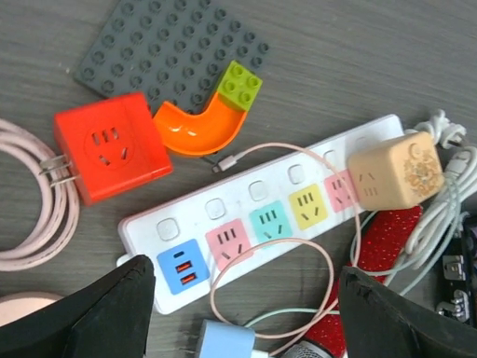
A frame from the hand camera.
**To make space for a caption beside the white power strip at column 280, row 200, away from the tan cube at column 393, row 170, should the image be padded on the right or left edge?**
left

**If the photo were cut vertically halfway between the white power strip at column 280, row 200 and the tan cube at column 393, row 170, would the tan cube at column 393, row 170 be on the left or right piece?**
right

